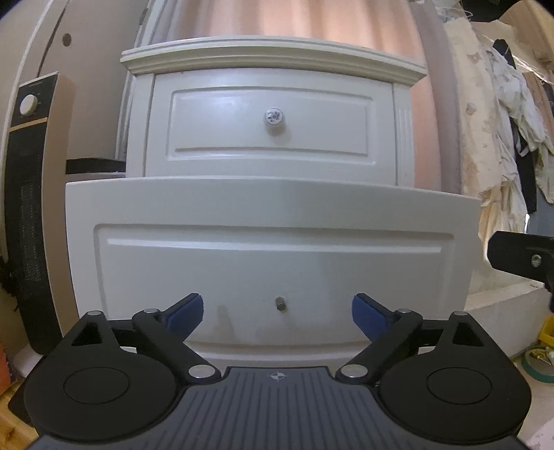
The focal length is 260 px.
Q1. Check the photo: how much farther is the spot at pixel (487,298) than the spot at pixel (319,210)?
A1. 82.7 cm

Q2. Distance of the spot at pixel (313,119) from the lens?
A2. 36.5 cm

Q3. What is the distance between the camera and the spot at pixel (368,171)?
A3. 37.9 cm

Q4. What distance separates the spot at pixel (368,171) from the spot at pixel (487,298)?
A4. 125.2 cm

